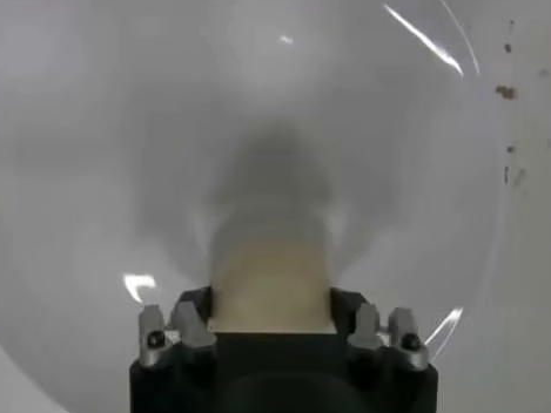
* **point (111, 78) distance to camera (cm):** 21.6
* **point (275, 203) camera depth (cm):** 23.6
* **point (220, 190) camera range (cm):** 23.1
